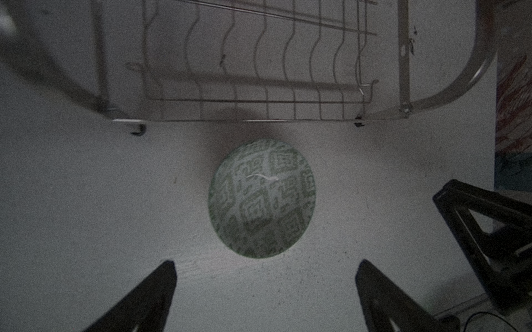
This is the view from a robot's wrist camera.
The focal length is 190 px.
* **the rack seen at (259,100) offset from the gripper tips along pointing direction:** 7.6 inches.
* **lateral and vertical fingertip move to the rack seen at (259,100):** Left 0.2 inches / up 1.8 inches.
